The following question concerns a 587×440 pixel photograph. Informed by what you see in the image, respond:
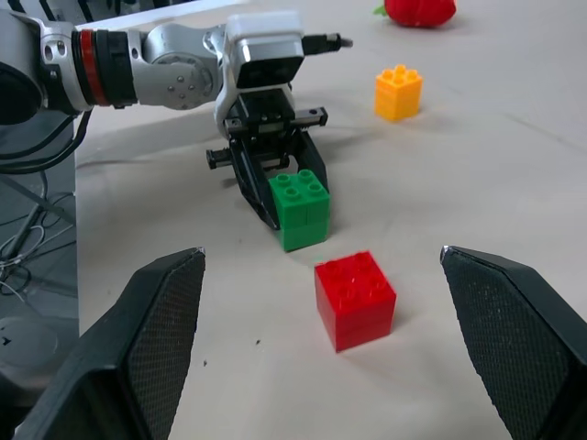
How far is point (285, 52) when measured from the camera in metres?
0.224

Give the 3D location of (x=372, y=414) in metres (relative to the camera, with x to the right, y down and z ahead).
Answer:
(0.036, 0.087, 0.160)

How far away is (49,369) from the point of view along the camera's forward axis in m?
0.349

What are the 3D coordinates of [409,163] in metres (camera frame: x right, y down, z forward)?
(0.096, -0.045, 0.292)

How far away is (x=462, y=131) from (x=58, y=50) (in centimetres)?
32.8

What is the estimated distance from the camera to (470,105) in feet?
1.159

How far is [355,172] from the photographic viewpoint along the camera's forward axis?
0.953ft

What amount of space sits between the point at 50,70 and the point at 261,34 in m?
0.161

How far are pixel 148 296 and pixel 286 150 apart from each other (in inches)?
9.10

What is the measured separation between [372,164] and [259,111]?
10.2 centimetres

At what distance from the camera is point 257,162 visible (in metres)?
0.248

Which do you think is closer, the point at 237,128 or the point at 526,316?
the point at 526,316

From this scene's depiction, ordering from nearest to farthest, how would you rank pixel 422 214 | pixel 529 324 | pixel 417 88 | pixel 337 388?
pixel 529 324 < pixel 337 388 < pixel 422 214 < pixel 417 88

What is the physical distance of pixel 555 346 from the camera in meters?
0.060

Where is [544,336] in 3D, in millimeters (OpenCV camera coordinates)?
(44, 20, 63)

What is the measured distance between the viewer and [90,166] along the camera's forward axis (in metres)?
0.339

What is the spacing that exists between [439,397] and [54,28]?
336 millimetres

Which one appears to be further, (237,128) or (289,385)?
(237,128)

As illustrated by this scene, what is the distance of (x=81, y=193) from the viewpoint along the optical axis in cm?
31.0

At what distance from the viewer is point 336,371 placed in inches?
6.94

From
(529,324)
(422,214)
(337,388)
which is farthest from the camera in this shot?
(422,214)

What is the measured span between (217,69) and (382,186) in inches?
6.31
